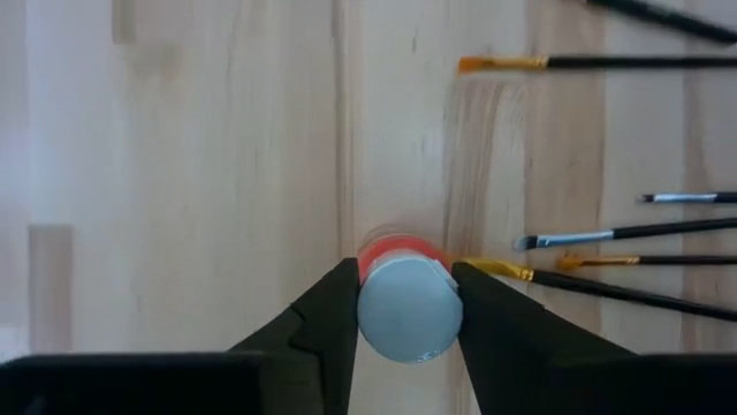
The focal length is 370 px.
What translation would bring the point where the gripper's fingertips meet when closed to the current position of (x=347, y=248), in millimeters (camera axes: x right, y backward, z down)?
(-23, -84, 1)

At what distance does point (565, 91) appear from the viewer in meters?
0.197

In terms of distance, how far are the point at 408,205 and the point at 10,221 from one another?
0.202 metres

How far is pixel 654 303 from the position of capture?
19.7 centimetres

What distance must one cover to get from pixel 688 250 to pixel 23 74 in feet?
1.178

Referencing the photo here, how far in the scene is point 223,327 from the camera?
0.192 metres

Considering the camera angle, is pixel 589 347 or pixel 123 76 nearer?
pixel 589 347

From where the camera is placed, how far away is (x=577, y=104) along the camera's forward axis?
197 mm

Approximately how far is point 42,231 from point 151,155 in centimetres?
6.7

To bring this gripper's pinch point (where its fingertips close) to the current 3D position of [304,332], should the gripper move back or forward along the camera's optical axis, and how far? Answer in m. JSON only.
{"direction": "back", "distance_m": 0.045}

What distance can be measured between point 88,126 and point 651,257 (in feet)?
0.991

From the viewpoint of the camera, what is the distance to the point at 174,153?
0.190m

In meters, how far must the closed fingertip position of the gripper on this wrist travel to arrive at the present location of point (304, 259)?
0.095

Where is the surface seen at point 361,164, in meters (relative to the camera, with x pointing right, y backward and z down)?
(-0.006, -0.194, -0.024)

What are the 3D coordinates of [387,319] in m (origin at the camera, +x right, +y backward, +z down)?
(0.004, -0.092, 0.027)

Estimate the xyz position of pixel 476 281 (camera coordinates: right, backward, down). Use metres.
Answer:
(0.025, -0.090, 0.017)

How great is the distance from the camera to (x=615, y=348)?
6.1 cm

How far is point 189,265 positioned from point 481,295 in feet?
0.527

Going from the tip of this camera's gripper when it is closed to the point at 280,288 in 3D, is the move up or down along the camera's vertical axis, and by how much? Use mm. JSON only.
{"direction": "down", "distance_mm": 21}

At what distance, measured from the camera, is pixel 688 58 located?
0.197 m

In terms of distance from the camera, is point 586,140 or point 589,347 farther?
point 586,140

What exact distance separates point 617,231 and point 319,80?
17.6 centimetres

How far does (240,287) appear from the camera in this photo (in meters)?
0.192

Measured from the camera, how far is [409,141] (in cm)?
19.5
